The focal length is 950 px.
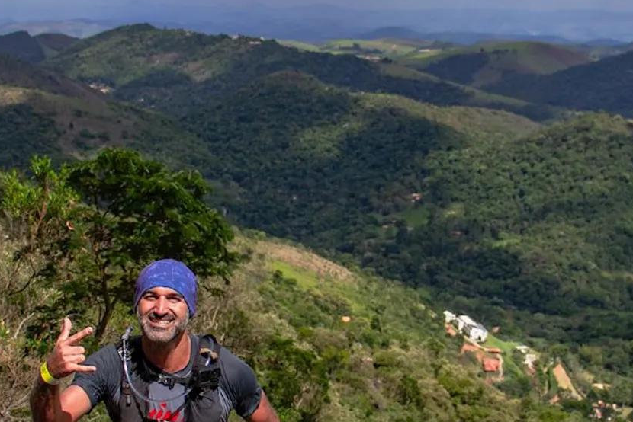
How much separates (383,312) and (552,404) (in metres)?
15.5

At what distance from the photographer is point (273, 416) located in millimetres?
3903

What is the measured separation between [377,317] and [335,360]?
33.5 metres

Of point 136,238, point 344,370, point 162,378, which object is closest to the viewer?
point 162,378

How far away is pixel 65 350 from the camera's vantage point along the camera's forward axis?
3.35 meters

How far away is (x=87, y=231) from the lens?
33.4 ft

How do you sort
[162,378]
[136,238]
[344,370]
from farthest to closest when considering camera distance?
[344,370], [136,238], [162,378]

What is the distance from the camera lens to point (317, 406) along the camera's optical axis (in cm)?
2200

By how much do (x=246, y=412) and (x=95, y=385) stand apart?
2.00 ft

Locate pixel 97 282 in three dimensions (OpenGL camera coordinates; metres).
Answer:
(-2.30, -0.78, -10.19)

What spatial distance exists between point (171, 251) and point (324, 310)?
4514cm

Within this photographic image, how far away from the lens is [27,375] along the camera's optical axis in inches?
371

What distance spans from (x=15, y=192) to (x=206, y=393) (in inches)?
260

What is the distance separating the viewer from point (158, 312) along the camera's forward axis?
3.62 meters

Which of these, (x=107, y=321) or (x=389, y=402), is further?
(x=389, y=402)

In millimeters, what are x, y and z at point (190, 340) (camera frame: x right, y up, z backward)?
(-498, -517, -3781)

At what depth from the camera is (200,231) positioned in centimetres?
990

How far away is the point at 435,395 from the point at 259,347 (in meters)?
21.4

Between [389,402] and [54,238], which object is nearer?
[54,238]

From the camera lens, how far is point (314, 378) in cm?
2122

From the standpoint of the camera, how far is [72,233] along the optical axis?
10090 millimetres

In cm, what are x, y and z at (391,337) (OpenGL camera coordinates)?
(467, -784, -5814)
